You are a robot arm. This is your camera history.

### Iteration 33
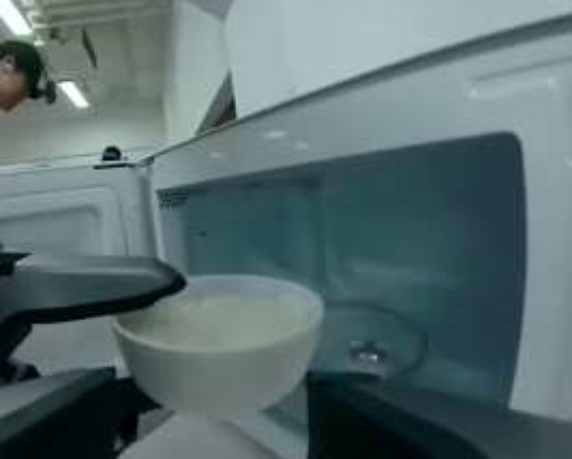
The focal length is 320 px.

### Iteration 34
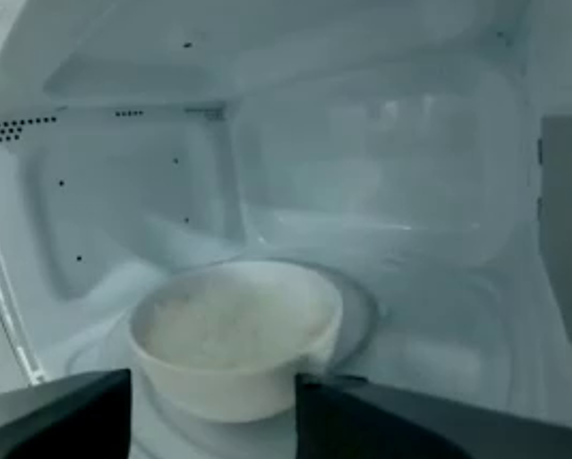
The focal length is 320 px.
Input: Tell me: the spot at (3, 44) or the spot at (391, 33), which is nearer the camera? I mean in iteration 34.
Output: the spot at (3, 44)
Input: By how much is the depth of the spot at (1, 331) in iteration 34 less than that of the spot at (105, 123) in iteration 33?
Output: 3.652 m
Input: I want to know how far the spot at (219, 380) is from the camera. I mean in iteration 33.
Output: 0.105 m
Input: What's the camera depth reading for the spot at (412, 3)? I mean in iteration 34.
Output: 0.156 m
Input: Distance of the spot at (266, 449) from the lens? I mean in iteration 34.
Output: 0.121 m
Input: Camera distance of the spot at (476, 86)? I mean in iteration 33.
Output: 0.103 m
